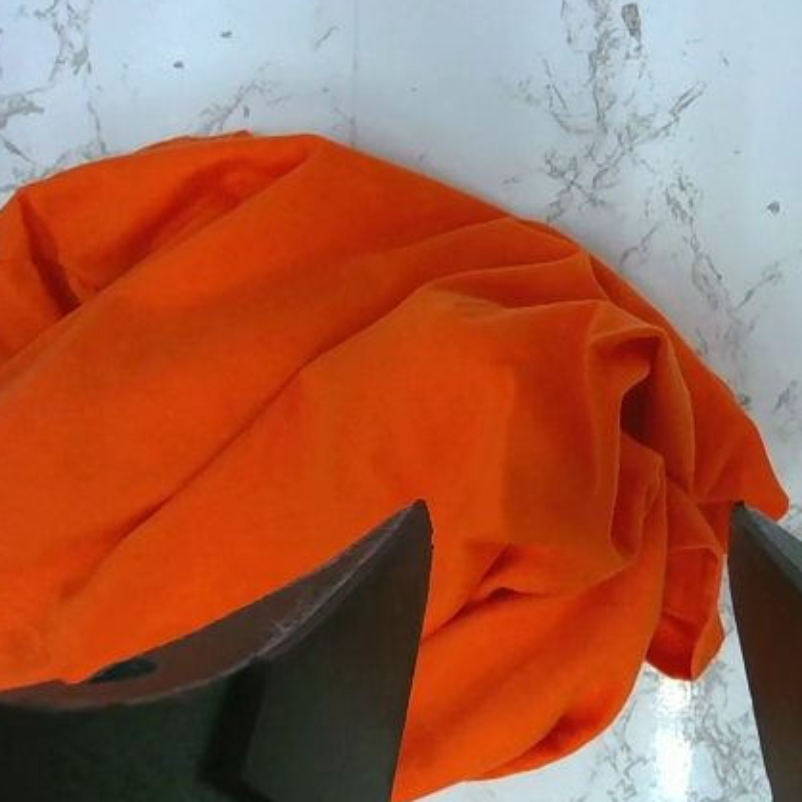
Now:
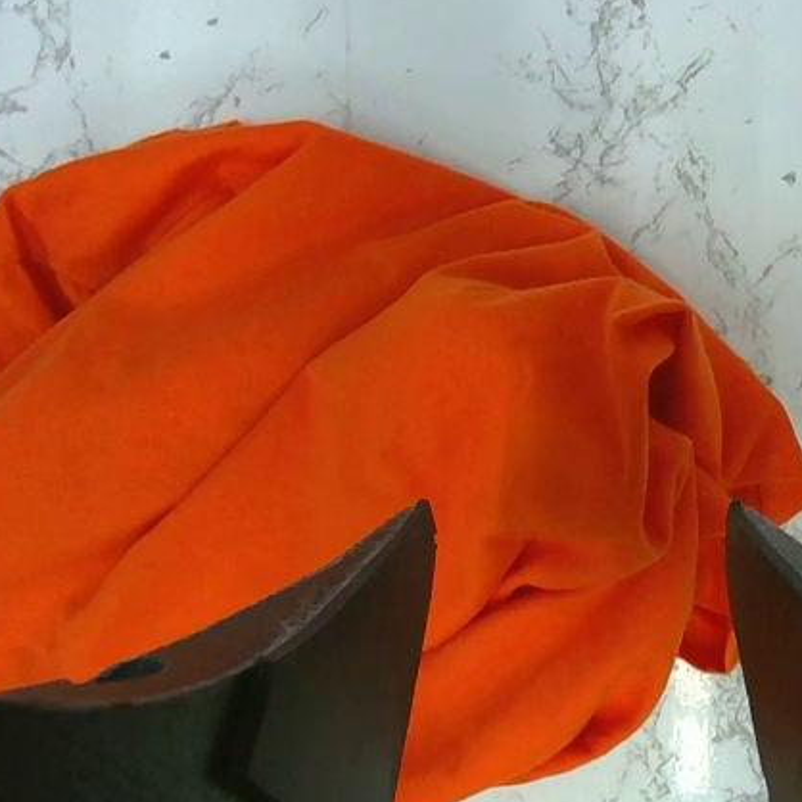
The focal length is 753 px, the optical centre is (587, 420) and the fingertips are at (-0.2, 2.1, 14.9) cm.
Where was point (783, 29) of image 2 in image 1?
[773, 65]
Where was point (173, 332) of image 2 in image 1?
[175, 332]
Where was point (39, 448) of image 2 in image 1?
[41, 438]
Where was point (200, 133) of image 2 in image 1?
[209, 141]
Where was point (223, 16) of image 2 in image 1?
[237, 29]
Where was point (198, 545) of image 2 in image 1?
[191, 538]
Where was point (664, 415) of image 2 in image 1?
[639, 432]
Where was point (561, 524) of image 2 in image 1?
[538, 531]
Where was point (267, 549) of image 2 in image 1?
[259, 545]
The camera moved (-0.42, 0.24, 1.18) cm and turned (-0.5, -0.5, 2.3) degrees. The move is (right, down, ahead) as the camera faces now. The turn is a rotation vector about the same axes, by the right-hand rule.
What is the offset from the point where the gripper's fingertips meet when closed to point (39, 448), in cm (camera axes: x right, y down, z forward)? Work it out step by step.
In image 1: (41, 438)
Lens distortion: small
With the camera's turn undone = (41, 438) rotated by (0.5, 0.5, -2.3) degrees = (52, 453)
Disparity in x = 52 − 39 = 13 px
Pixels from centre = 52 − 587 = -535 px
Depth = (focal length × move right − pixels from centre × move ahead) / disparity = (753 × (-0.42) − (-535) × 1.18) / 13 = (-316.26 − (-631.3)) / 13 = 315.04 / 13 = 24.2 cm
Right of the camera ≈ -17.9 cm
Down from the camera ≈ 0.9 cm
Offset = (right, down, depth) − fingertips = (-17.9, 0.9, 24.2) − (-0.2, 2.1, 14.9) = (-17.7, -1.2, 9.3) cm
Between the fingers? no
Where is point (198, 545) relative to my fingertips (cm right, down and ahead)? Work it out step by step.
In image 1: (191, 538)
Lens distortion: small
With the camera's turn undone = (191, 538) rotated by (0.5, 0.5, -2.3) degrees = (205, 546)
Disparity in x = 205 − 198 = 7 px, too small to triangulate
Depth ≈ 24.9 cm
Right of the camera ≈ -13.0 cm
Down from the camera ≈ 4.2 cm
Offset = (right, down, depth) − fingertips = (-13.0, 4.2, 24.9) − (-0.2, 2.1, 14.9) = (-12.8, 2.1, 10.0) cm
Between the fingers? no
